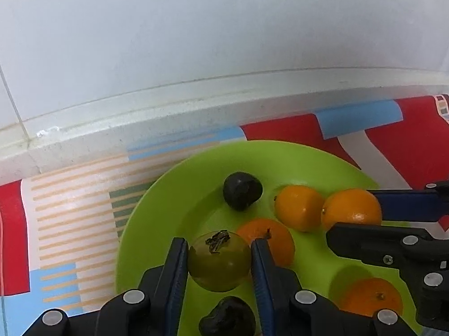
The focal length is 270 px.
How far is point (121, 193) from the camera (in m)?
0.207
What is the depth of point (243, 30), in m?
0.201
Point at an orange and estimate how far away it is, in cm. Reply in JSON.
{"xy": [280, 242], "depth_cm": 15.2}
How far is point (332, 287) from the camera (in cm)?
16.5
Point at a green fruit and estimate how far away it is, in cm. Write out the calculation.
Location: (218, 259)
Opposite edges: (219, 230), (219, 292)
Size in pixels = 292 - 230 = 62 px
Actual size: about 2.6 cm
Depth = focal length * actual size / size in pixels = 270 * 2.6 / 62 = 11.3 cm
